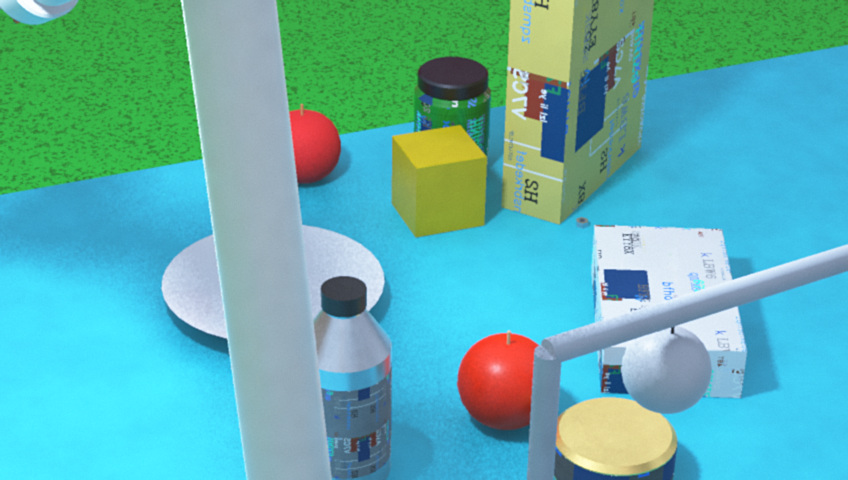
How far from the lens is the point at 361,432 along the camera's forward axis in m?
1.176

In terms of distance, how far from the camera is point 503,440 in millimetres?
1257

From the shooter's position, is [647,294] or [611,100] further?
[611,100]

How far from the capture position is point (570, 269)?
145.4 centimetres

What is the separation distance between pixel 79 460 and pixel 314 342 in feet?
1.382

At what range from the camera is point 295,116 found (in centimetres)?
154.4

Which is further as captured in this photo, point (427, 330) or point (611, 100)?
point (611, 100)

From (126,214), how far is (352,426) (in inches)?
16.90

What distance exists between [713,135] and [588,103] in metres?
0.213

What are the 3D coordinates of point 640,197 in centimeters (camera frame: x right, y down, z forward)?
(19.0, -3.7, 155.8)

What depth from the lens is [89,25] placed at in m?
3.712

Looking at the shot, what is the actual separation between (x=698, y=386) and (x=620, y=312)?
0.488 m

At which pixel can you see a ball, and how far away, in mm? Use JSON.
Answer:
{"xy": [667, 370], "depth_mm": 829}

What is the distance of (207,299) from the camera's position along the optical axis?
4.581 feet

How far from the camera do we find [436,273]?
1445mm

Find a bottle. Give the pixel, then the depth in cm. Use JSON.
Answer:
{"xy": [354, 382], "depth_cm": 115.3}

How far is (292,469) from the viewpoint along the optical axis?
34.24 inches

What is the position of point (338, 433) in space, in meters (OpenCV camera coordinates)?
(-0.056, 0.128, 1.174)

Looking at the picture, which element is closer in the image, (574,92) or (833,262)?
(833,262)
